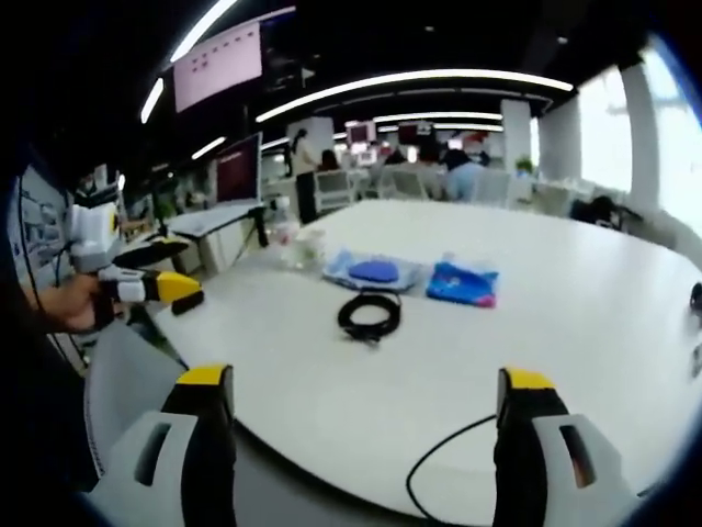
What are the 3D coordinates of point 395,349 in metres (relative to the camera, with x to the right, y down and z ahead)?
(0.047, 0.114, 0.309)

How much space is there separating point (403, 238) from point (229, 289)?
506mm

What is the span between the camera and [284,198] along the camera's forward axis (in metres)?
0.520

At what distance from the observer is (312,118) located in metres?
4.818

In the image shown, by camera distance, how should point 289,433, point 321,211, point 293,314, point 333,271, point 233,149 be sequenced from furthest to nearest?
point 321,211
point 233,149
point 333,271
point 293,314
point 289,433

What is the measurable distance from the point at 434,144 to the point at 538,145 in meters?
3.657

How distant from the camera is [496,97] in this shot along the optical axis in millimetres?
3737

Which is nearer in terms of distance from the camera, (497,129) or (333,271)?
(333,271)

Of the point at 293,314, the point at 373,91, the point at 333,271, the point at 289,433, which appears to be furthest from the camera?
the point at 373,91

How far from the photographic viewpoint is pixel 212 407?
0.062m

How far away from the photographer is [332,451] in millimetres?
182

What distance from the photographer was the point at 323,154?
265.1 centimetres

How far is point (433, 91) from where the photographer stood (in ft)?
12.725

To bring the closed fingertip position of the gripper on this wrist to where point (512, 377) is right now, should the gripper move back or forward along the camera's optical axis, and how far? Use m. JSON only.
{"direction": "back", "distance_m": 0.047}

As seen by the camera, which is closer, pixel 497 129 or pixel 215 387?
pixel 215 387

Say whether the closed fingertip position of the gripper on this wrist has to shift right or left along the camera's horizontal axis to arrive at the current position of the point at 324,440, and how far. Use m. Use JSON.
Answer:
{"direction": "left", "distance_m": 0.051}

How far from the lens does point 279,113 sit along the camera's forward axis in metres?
4.515

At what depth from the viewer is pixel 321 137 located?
16.555 feet

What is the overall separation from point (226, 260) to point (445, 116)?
19.555 feet

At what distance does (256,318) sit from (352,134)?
12.162 ft

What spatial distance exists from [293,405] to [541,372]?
322 millimetres

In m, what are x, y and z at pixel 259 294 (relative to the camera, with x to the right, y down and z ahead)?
(-0.225, 0.059, 0.477)

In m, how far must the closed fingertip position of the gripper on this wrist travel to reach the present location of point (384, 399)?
0.148

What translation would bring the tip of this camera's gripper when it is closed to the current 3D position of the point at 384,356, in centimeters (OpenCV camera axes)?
(2.0, 6.4, 17.3)

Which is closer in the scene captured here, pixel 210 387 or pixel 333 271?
pixel 210 387

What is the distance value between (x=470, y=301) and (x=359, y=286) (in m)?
0.212

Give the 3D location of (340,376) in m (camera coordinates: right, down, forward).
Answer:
(-0.027, 0.139, 0.277)
